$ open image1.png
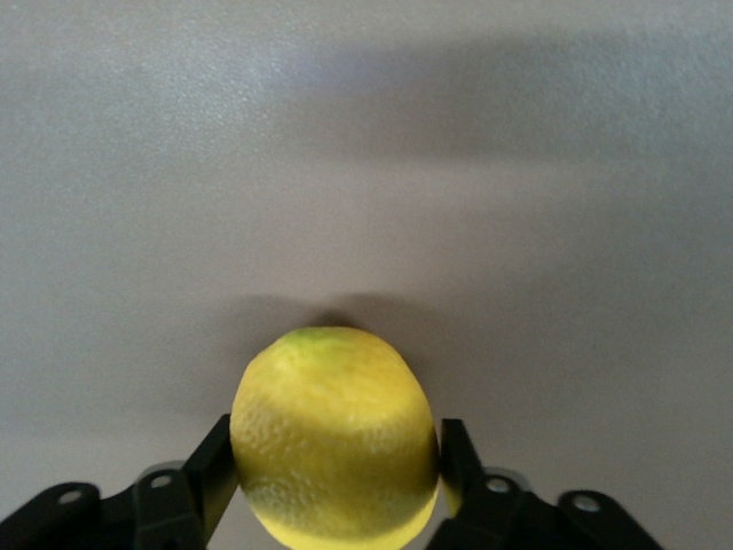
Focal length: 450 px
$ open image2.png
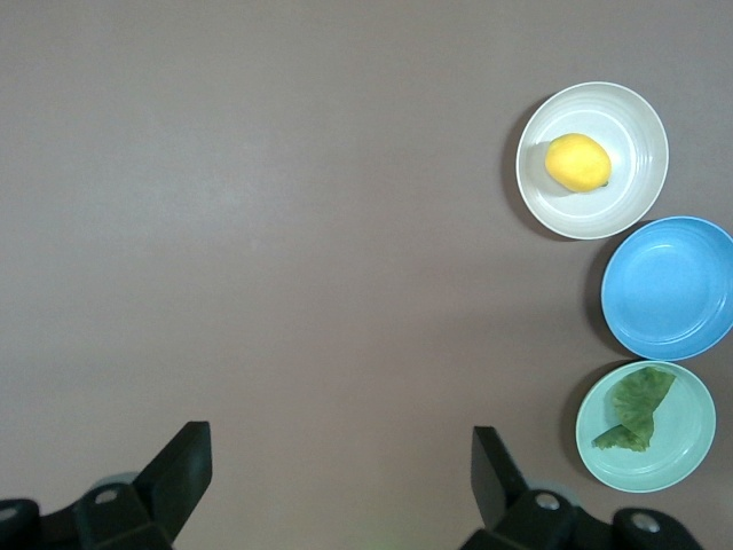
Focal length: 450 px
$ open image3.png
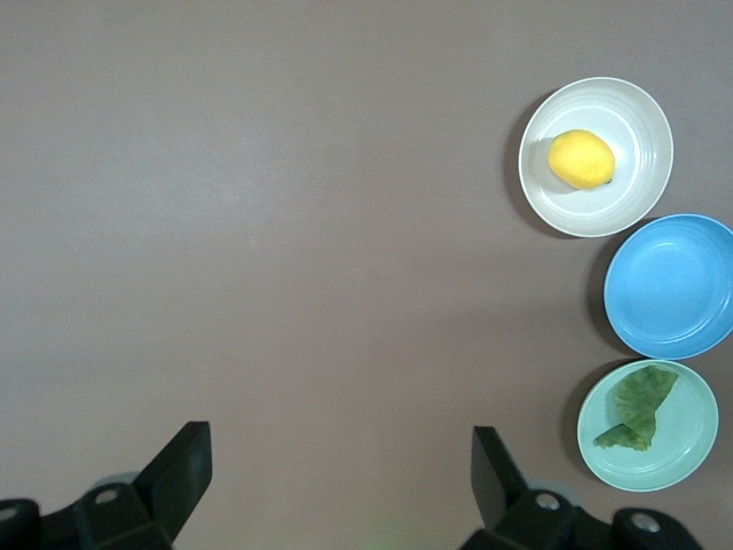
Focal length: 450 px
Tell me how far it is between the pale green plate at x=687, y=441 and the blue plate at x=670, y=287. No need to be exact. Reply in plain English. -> approx 9 inches
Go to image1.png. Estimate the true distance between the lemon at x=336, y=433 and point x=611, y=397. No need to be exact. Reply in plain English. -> That's roughly 5 inches.
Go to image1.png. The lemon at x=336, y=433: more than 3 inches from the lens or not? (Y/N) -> Y
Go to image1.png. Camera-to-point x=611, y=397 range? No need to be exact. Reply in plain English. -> The camera is 7 inches from point x=611, y=397.
